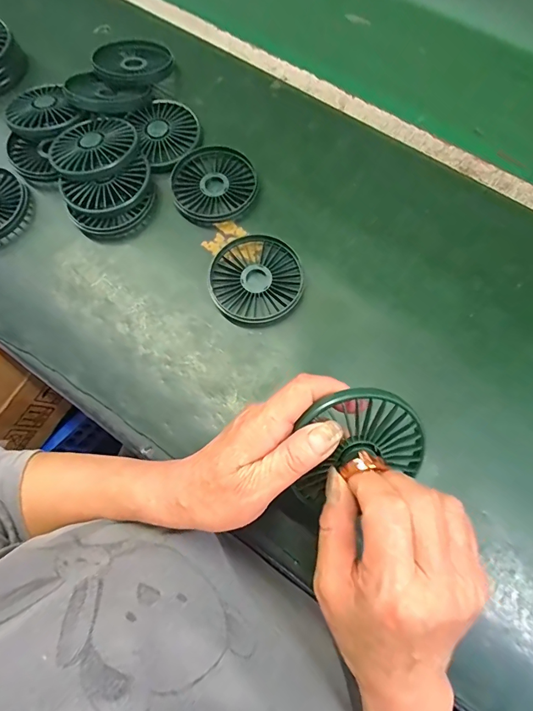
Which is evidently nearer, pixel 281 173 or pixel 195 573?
pixel 195 573

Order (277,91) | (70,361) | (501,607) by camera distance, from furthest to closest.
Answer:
(277,91) > (70,361) > (501,607)

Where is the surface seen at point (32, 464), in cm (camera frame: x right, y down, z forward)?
(-17.8, 8.2, 30.4)

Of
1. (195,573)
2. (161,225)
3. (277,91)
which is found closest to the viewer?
(195,573)

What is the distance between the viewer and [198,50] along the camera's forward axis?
45.6 cm

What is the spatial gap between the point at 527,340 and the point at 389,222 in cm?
16.7

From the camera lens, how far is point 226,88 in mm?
452

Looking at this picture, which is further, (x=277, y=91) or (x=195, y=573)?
(x=277, y=91)

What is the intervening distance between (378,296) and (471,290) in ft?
0.286

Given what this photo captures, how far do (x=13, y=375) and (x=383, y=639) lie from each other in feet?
1.692

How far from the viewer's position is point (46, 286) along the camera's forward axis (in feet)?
1.263

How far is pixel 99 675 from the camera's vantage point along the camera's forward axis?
7.13 inches

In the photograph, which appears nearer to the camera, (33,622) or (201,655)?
(33,622)

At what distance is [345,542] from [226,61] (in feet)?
1.655

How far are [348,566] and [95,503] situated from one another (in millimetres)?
164

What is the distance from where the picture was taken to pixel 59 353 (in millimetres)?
363

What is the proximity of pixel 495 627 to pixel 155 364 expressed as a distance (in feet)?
1.096

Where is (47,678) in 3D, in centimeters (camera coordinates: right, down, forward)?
(-9.4, 13.9, 17.2)

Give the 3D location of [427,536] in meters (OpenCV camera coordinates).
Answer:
(0.077, 0.086, 0.191)

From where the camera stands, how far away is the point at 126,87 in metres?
0.431

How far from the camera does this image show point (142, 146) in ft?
1.357

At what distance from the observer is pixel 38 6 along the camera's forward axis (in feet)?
1.716

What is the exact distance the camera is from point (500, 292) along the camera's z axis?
372mm
